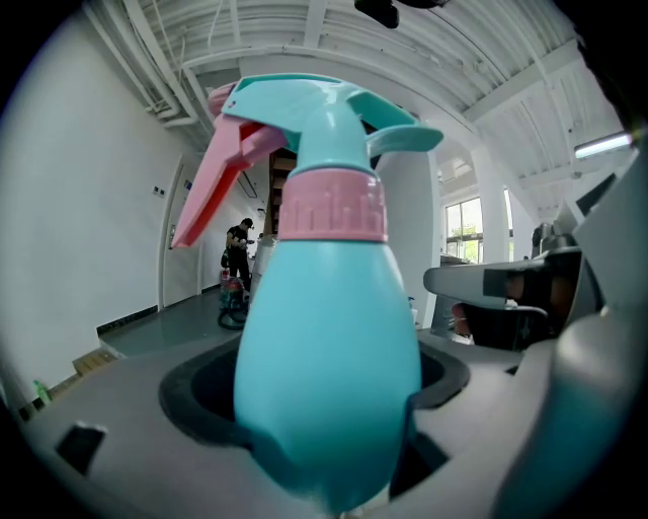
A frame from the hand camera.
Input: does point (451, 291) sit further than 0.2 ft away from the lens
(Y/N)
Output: Y.
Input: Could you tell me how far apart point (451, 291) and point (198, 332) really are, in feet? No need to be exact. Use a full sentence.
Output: The real-world distance between point (451, 291) and point (198, 332) is approximately 6 ft.
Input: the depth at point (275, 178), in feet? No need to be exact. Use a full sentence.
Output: From the look of it, point (275, 178) is 6 ft from the camera.
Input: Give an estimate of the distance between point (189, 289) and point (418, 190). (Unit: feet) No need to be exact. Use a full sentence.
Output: Point (189, 289) and point (418, 190) sit about 11 ft from each other.
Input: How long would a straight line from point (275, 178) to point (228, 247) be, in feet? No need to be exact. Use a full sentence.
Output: The distance from point (275, 178) to point (228, 247) is 6 ft.
